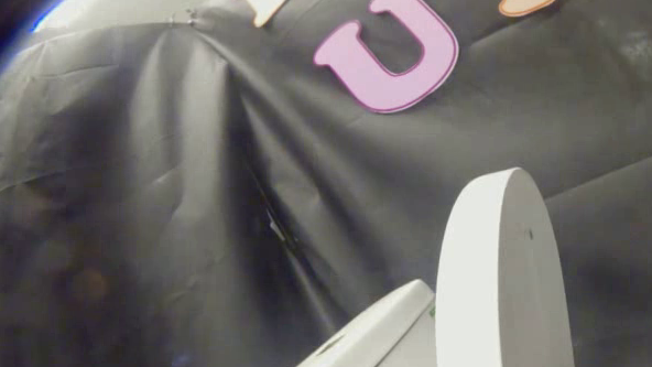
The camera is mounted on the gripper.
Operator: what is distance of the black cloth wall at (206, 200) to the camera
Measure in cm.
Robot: 44.0 cm.
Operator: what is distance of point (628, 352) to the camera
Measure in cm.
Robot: 25.4 cm.
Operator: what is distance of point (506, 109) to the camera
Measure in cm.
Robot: 34.8 cm.
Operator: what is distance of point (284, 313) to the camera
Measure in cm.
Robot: 38.7 cm.
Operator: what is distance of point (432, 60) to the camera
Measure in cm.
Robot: 39.9 cm.
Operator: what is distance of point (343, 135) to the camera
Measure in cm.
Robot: 48.2 cm.
